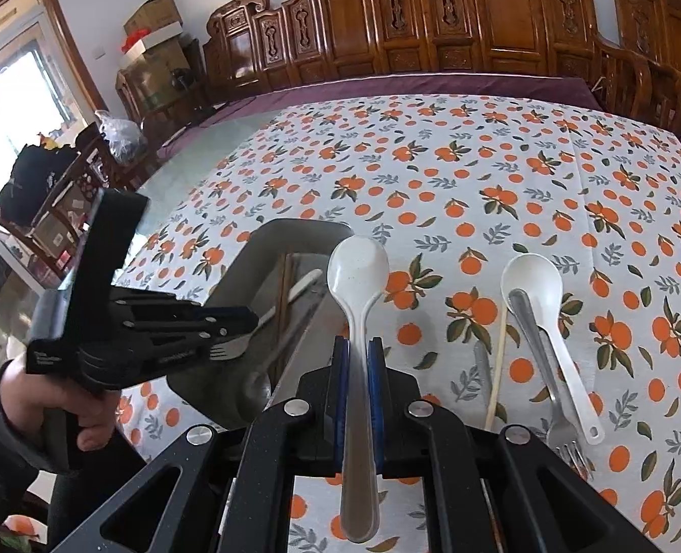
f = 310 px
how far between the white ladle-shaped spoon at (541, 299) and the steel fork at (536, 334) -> 3.1 cm
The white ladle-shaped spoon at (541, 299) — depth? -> 22.5 cm
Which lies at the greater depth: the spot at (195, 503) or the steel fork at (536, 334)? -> the steel fork at (536, 334)
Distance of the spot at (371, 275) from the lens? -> 14.9 cm
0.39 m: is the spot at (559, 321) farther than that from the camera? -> no
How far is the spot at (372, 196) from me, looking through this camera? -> 40.3 cm
